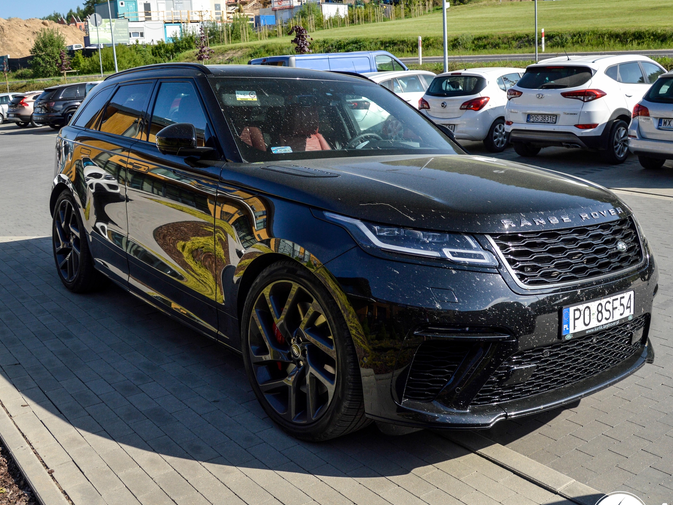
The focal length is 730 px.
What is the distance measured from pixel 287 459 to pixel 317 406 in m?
0.29

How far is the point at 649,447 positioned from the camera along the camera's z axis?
3.57 metres

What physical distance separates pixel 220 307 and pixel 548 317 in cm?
180

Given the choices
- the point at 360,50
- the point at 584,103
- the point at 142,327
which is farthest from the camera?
the point at 360,50

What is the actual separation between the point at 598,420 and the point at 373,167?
181cm

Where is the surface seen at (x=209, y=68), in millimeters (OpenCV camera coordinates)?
(-802, -1156, 4573)

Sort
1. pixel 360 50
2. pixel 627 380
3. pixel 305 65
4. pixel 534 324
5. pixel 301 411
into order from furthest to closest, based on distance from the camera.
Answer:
pixel 360 50, pixel 305 65, pixel 627 380, pixel 301 411, pixel 534 324

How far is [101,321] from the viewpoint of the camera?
219 inches

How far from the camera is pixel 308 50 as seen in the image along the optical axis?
3531 centimetres

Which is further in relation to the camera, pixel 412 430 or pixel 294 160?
pixel 294 160

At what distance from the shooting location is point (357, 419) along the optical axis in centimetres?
333

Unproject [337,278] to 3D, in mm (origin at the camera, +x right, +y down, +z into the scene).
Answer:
(3, 111, 3139)

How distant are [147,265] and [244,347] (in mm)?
1241

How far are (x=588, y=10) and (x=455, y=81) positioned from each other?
168 feet

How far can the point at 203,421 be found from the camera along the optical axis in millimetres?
3914

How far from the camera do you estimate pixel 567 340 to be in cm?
319

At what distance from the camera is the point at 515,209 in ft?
10.4

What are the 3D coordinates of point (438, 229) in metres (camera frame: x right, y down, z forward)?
(0.43, -0.10, 3.07)

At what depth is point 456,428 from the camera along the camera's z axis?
3.04 metres

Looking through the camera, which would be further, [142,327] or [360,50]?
[360,50]

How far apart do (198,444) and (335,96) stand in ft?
7.62

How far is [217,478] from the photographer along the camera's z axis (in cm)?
335
